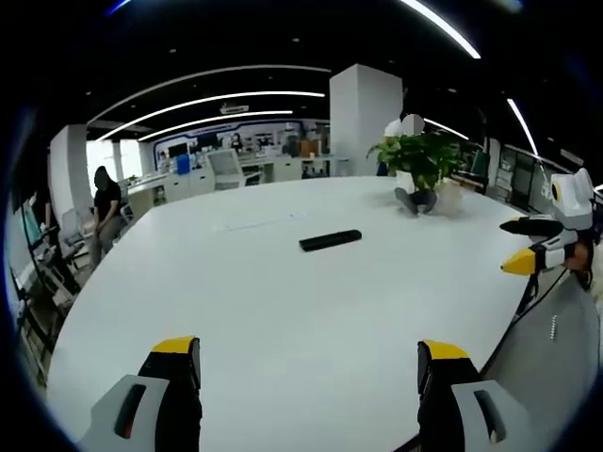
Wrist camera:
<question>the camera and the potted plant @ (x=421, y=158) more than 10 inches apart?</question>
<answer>Yes</answer>
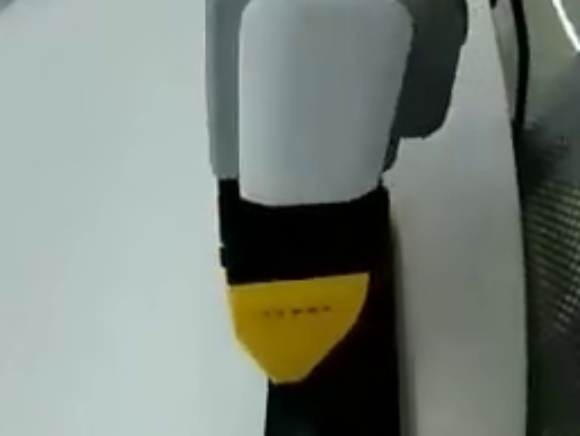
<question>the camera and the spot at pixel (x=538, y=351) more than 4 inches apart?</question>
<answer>Yes</answer>
